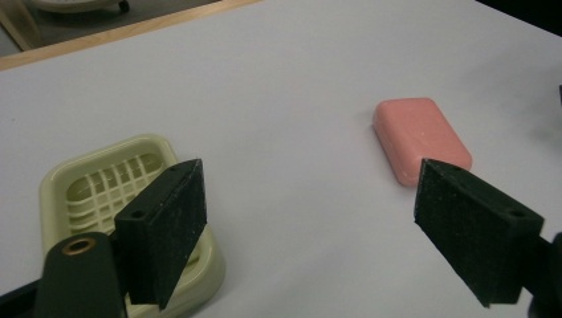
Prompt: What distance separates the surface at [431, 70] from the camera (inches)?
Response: 12.7 in

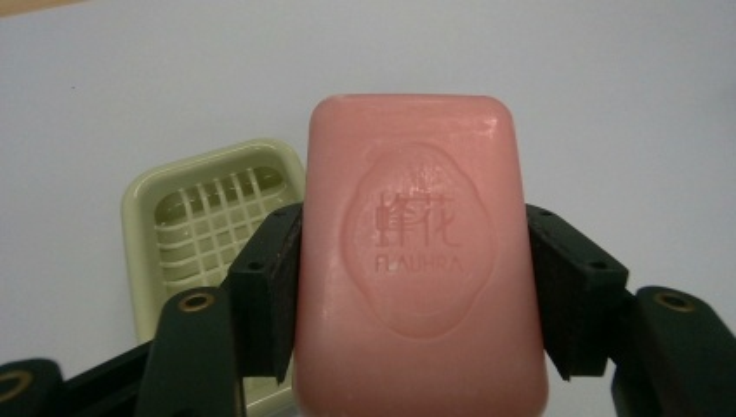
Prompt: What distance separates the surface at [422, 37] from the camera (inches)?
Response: 11.2 in

